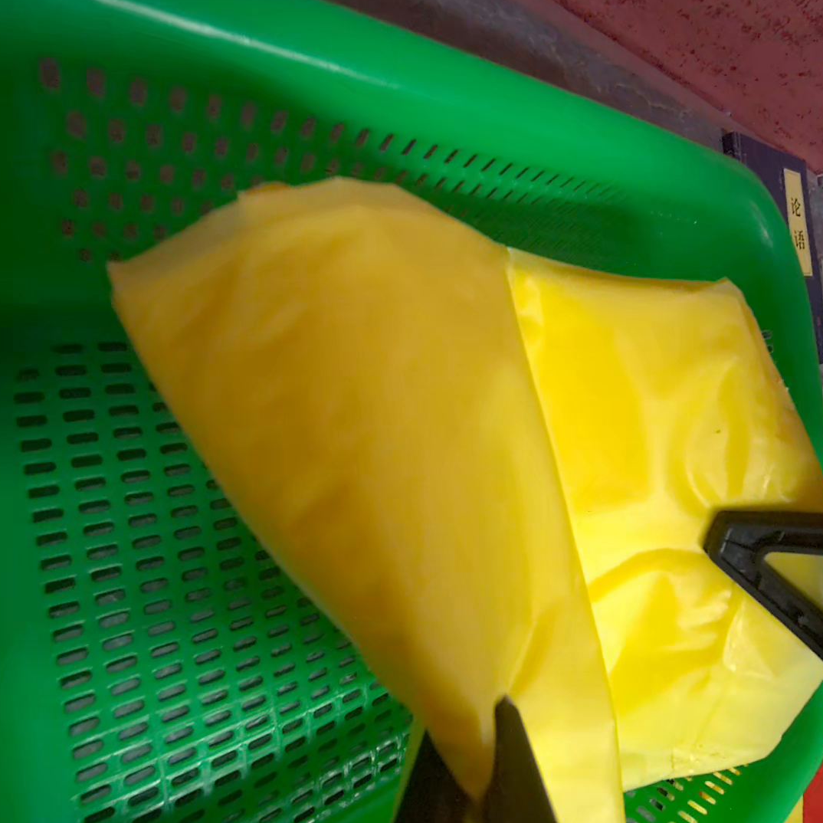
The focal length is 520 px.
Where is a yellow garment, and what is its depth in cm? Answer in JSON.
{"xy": [680, 438], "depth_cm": 16.0}
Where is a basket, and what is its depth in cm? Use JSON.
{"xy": [57, 700], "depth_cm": 15.1}
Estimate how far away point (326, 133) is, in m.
0.134
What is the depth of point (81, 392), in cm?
16.2
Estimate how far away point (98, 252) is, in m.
0.146
